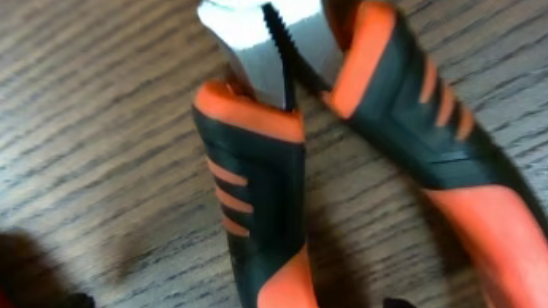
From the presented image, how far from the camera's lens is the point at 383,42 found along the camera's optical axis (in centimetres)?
7.3

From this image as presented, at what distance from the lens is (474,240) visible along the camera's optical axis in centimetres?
8.3

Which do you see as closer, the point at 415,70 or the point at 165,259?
the point at 415,70

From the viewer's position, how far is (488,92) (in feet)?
0.30

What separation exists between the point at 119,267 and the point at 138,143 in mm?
27

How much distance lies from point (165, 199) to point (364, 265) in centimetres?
4.0

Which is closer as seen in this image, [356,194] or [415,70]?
[415,70]

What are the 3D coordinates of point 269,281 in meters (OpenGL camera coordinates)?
(-0.001, -0.020, -0.082)

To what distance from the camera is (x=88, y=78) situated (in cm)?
9.0

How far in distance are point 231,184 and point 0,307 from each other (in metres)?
0.06

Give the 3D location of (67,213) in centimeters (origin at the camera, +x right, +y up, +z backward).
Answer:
(-4.0, -1.2, -9.8)

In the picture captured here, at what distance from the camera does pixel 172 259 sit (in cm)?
10.1

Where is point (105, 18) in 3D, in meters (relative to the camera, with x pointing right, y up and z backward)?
(-0.029, 0.024, -0.086)

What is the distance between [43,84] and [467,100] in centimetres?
7.5

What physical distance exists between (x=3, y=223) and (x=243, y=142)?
0.183 feet

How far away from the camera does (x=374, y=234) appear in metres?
0.10

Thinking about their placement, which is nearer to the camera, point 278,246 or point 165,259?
point 278,246

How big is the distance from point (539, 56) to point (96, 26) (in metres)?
0.08

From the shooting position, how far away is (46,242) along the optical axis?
3.93 inches

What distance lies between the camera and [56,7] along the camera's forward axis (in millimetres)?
86

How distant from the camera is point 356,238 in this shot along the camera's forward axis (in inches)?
3.95
